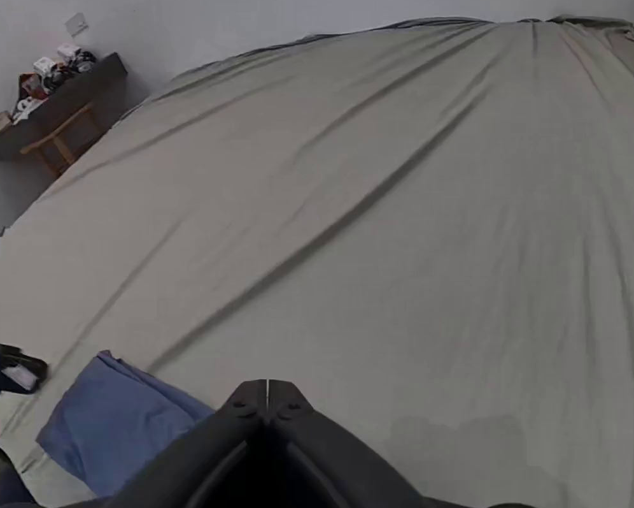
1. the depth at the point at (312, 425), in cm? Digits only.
8.6
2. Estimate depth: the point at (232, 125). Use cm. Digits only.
82.5
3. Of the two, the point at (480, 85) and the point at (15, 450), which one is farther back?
point at (480, 85)
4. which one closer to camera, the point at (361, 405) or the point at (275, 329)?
point at (361, 405)
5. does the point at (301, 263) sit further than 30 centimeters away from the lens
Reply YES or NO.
YES
